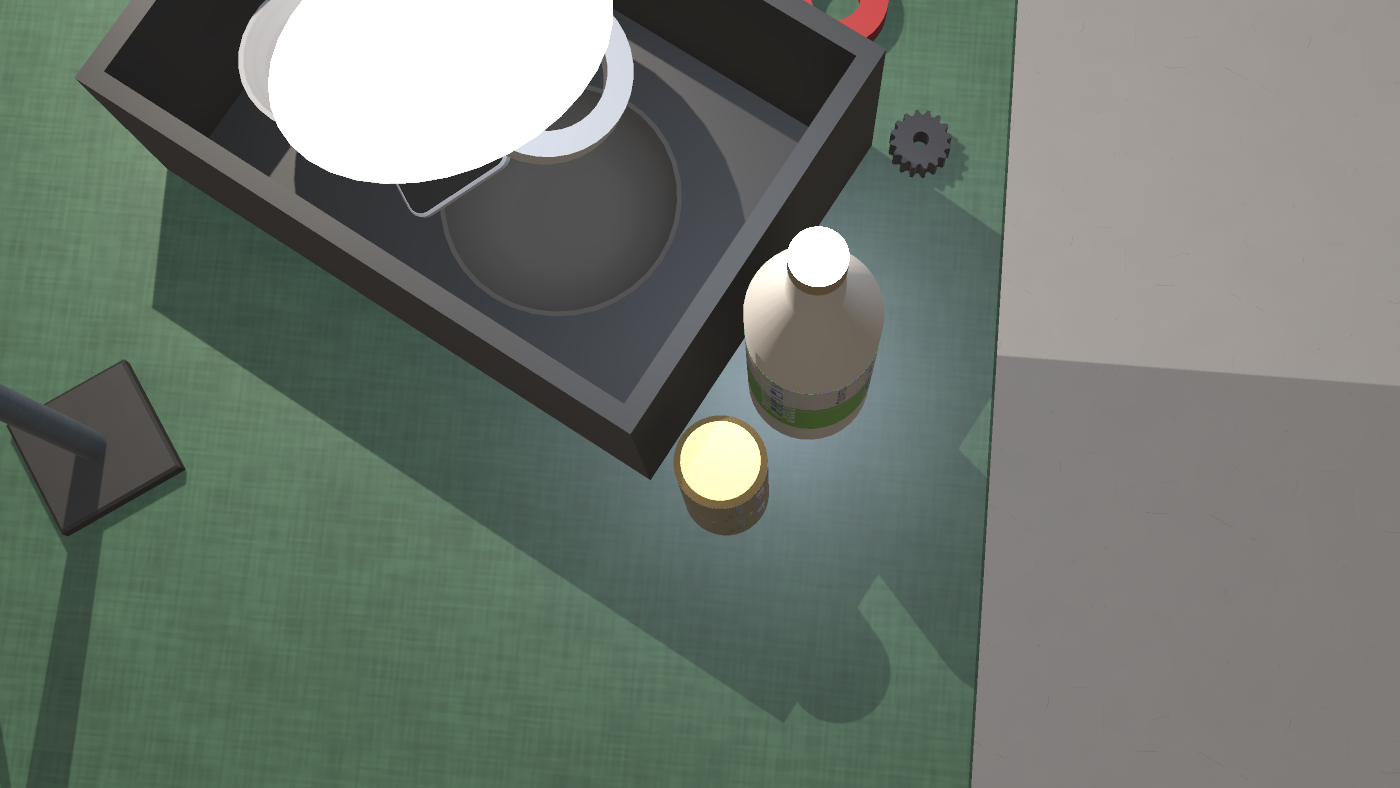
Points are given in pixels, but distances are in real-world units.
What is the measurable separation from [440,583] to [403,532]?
40 mm

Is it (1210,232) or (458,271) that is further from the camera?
(1210,232)

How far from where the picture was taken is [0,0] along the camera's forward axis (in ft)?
4.24

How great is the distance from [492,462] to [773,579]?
0.19 m

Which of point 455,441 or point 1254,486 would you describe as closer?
point 455,441

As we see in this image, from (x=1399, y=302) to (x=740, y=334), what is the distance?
1197 mm

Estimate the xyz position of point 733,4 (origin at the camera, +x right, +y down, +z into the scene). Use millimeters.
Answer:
(20, -227, 1125)

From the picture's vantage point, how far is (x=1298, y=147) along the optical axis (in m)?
2.17

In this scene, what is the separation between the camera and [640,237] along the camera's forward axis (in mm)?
1227

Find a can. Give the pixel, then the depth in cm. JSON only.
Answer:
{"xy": [722, 474], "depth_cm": 107.5}

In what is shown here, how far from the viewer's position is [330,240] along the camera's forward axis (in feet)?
3.52

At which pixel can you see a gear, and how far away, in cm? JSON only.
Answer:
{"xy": [924, 134], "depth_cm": 123.1}

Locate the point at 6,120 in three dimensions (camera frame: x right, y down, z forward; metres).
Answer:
(-0.458, -0.181, 1.275)

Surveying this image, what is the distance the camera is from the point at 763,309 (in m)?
1.01

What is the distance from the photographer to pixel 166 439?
3.991ft

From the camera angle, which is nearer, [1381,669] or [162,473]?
[162,473]

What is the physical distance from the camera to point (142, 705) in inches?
47.14

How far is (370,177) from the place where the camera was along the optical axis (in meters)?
1.07

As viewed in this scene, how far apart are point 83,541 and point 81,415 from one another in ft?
0.26
